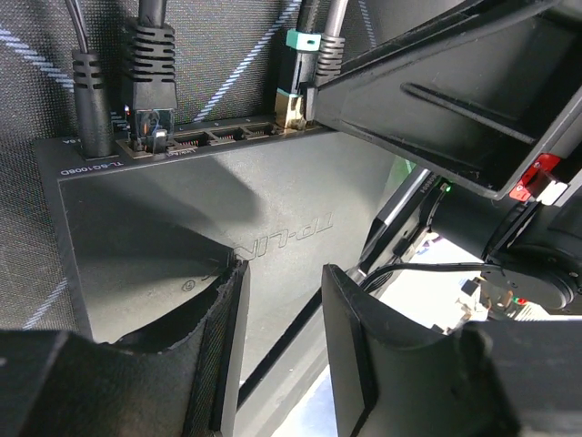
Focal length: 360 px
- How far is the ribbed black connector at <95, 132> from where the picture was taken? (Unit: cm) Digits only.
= 9.3
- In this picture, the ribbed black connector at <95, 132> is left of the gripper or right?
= left
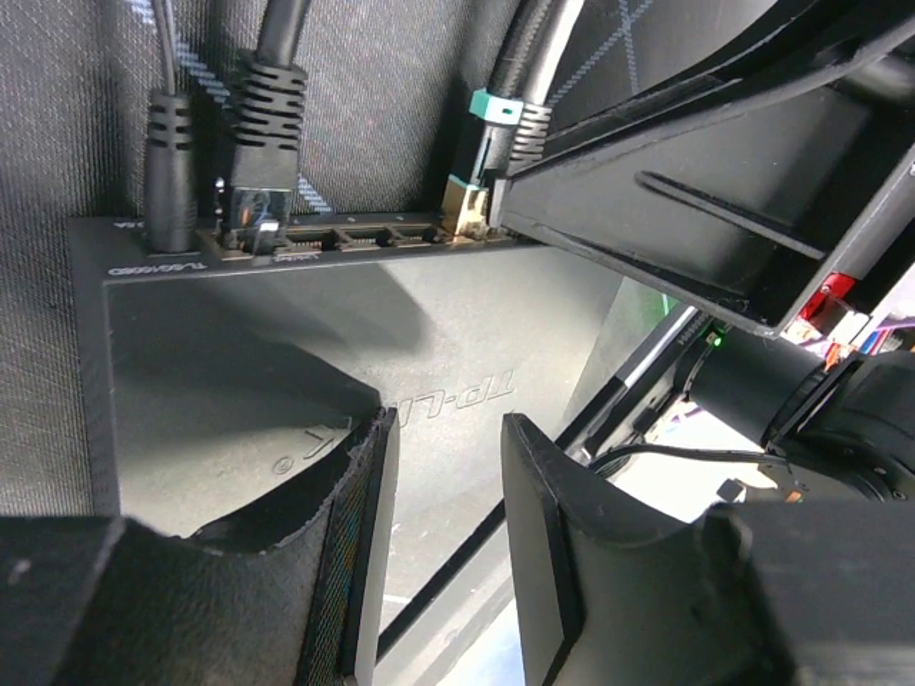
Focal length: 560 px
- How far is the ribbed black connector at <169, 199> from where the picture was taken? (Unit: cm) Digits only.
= 9.3
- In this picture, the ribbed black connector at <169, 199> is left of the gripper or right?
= left
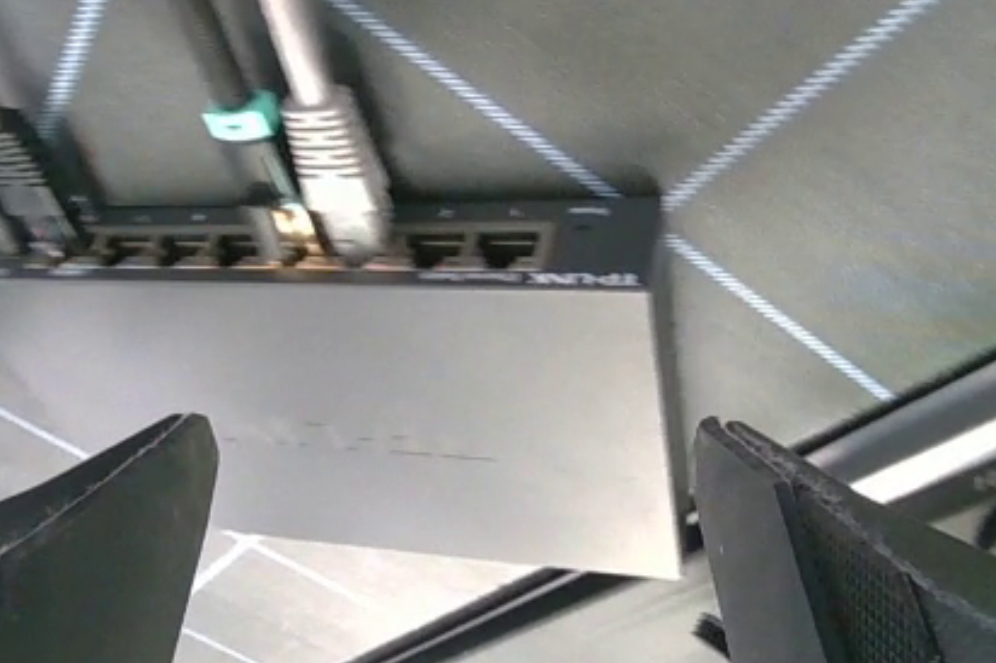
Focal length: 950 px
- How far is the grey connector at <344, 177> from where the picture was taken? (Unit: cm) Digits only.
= 17.4
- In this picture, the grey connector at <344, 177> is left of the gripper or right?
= left
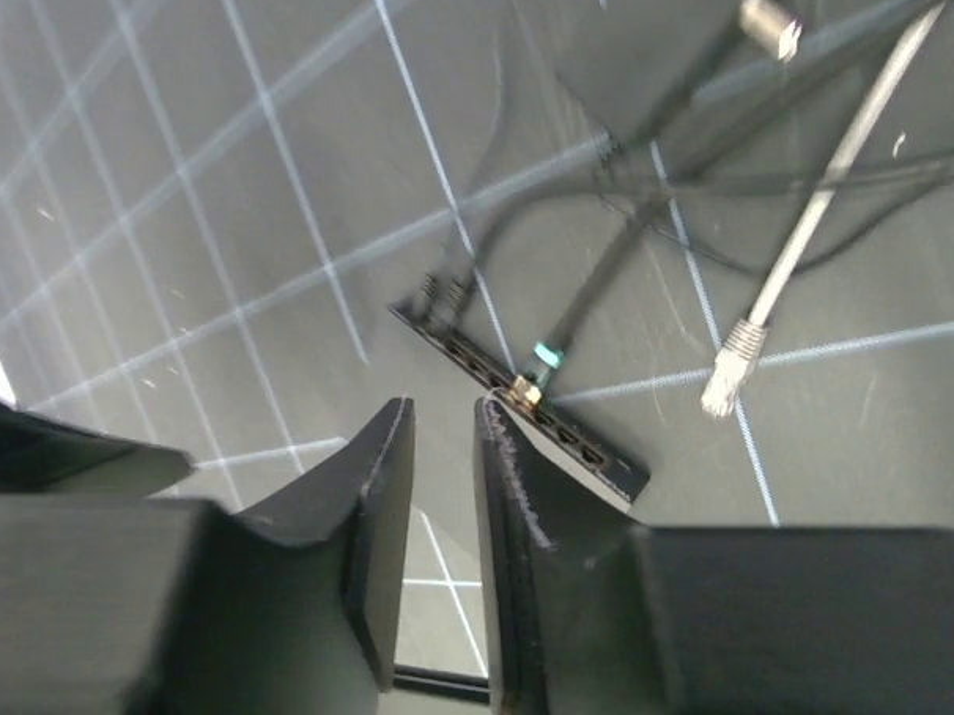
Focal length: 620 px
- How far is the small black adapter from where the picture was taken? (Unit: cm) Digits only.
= 24.5
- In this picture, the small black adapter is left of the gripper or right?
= right
